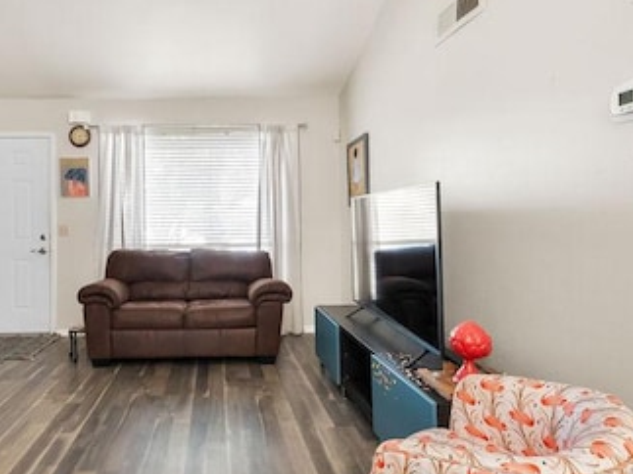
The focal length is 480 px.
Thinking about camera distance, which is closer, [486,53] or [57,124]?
[486,53]

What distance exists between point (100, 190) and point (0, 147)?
1.12 metres

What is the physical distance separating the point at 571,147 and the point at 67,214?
414 cm

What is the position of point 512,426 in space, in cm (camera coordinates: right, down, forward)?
(52, 53, 152)

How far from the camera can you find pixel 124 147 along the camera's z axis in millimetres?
4362

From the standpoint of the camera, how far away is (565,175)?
1884 mm

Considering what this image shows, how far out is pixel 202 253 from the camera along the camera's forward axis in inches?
169

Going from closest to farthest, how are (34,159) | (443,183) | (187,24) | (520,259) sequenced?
(520,259) < (443,183) < (187,24) < (34,159)

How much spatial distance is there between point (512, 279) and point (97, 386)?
8.42ft

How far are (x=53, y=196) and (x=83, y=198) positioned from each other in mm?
293

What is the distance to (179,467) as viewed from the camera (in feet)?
6.89

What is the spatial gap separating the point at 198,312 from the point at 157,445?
1.46 m

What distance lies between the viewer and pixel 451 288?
106 inches

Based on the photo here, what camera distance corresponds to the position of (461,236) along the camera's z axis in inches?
102

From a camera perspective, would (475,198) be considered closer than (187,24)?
Yes

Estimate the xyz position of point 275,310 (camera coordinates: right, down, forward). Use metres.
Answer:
(-0.36, 0.56, 3.76)

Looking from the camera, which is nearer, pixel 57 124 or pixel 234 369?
pixel 234 369

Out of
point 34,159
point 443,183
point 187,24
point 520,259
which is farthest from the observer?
point 34,159

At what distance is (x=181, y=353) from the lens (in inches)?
143

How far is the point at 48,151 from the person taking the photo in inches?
169

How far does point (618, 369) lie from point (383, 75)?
2.53 meters

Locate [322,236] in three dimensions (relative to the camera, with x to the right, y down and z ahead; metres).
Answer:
(-0.01, -0.02, 4.92)

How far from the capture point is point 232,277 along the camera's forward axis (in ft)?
14.1
